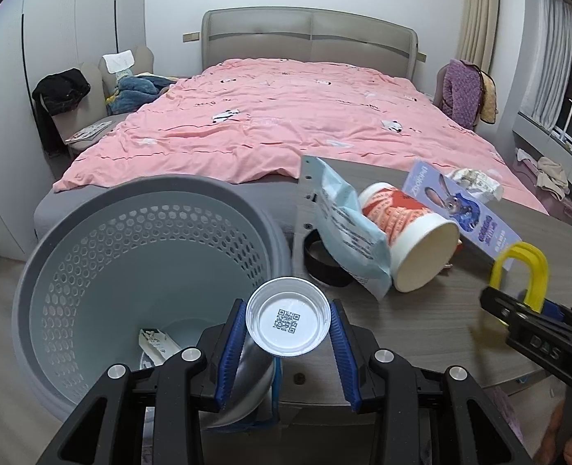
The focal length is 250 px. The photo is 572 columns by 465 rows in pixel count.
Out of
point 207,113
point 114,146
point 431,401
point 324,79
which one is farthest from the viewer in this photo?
point 324,79

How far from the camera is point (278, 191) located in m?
0.504

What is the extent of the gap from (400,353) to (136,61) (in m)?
2.209

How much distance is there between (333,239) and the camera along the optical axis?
17.5 cm

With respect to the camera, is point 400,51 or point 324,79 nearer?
point 324,79

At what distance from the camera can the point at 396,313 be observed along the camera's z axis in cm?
18.0

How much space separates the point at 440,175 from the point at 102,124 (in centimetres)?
154.3

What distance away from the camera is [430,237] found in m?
0.157

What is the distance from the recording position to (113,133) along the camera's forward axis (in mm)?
732

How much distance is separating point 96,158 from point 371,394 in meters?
0.843

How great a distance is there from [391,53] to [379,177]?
7.002 feet

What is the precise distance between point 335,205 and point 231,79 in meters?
1.477

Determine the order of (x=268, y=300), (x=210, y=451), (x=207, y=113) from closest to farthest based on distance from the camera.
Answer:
1. (x=268, y=300)
2. (x=210, y=451)
3. (x=207, y=113)

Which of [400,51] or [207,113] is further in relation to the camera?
[400,51]

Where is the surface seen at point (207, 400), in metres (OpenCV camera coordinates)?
(-0.023, 0.049, 0.060)

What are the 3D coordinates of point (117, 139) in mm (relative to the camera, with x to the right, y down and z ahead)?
(-564, -326, 674)

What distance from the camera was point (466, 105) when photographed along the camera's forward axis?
3.774 feet

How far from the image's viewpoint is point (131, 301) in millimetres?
306

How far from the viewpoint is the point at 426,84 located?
186.9 centimetres

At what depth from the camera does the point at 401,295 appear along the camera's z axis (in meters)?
0.192

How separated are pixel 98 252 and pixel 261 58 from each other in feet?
7.058

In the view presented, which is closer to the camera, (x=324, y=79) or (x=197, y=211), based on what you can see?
(x=197, y=211)

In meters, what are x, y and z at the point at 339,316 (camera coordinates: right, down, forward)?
(0.023, 0.035, 0.101)
